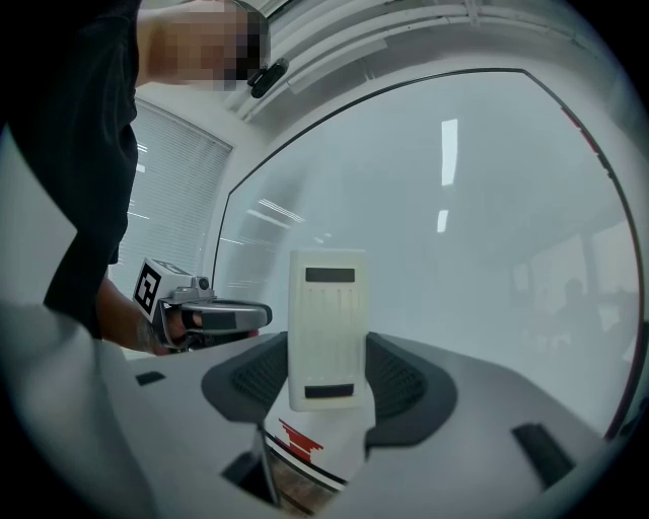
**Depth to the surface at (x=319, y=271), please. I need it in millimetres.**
That's 98 mm.

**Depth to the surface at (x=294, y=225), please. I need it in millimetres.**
That's 341 mm.

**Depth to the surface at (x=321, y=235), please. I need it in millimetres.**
That's 290 mm.

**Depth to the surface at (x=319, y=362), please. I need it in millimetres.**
That's 85 mm.

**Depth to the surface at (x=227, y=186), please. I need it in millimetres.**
That's 1030 mm.

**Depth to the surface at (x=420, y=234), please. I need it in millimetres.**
That's 191 mm.

